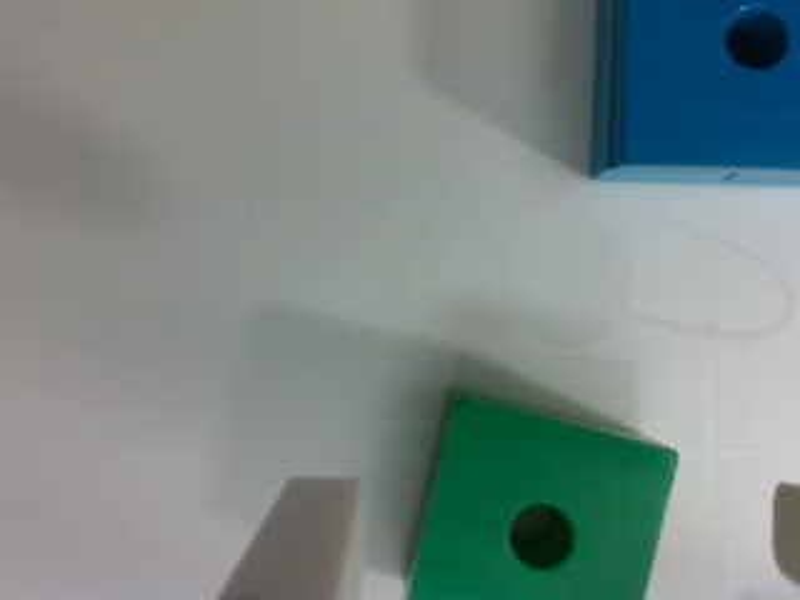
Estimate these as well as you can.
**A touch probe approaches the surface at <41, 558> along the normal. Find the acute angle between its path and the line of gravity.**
0°

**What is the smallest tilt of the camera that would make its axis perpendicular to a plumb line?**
89°

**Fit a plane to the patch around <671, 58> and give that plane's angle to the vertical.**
89°

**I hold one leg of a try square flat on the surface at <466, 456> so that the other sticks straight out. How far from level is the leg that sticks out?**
87°

